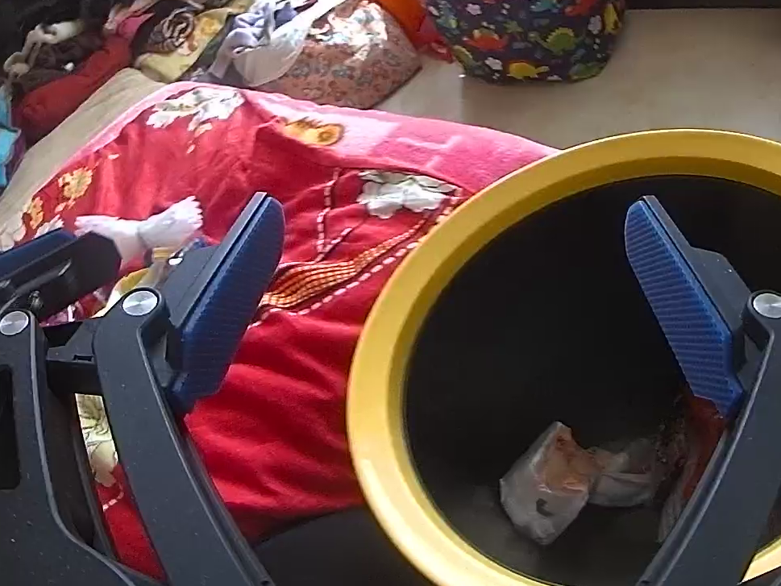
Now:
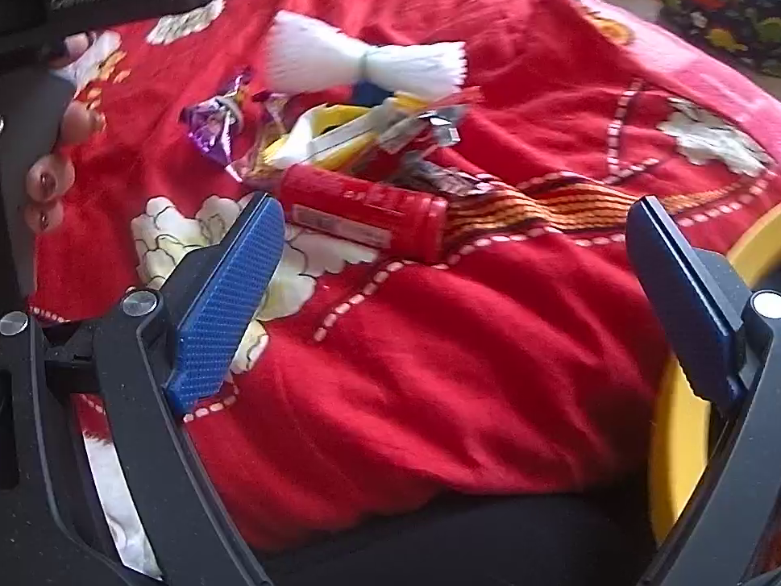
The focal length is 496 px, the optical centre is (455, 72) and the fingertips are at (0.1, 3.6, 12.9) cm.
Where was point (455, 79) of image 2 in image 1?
[192, 225]
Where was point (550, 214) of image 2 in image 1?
[277, 299]
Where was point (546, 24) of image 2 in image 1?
[262, 154]
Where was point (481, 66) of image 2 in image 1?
[229, 205]
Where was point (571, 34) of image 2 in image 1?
[281, 155]
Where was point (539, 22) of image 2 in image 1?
[258, 154]
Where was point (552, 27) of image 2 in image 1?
[266, 154]
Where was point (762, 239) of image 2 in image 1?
[416, 266]
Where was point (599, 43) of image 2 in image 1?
[303, 153]
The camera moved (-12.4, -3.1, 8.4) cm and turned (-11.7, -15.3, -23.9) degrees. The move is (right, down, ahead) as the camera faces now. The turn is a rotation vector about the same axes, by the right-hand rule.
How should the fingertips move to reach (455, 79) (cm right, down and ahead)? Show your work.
In image 1: (192, 225)
Lens distortion: too large to triangulate
Depth ~ 30.2 cm
Right of the camera = (x - centre x) * depth / focal length = (455 - 455) * 30.2 / 496 = 0.0 cm
Down from the camera = (y - centre y) * depth / focal length = (79 - 72) * 30.2 / 496 = 0.4 cm
Offset = (right, down, depth) - fingertips = (0.0, 0.4, 30.2) - (0.1, 3.6, 12.9) = (-0.1, -3.2, 17.3) cm
Between the fingers? no
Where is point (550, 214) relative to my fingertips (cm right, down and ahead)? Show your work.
In image 1: (277, 299)
Lens distortion: too large to triangulate
Depth ~ 25.2 cm
Right of the camera ~ 5.0 cm
Down from the camera ~ 7.6 cm
Offset = (right, down, depth) - fingertips = (5.0, 7.6, 25.2) - (0.1, 3.6, 12.9) = (4.9, 4.0, 12.3) cm
Between the fingers? no
